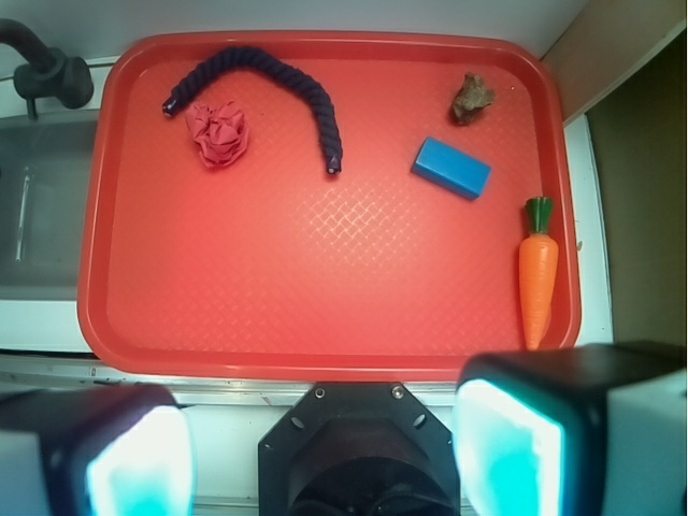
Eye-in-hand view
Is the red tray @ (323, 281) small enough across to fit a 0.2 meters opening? No
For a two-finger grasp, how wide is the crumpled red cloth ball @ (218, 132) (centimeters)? About 4.7 centimeters across.
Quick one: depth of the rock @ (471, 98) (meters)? Approximately 0.293 meters.
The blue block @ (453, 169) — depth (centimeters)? It's about 29.9 centimeters away.
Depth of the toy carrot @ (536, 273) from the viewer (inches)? 11.2 inches or so.
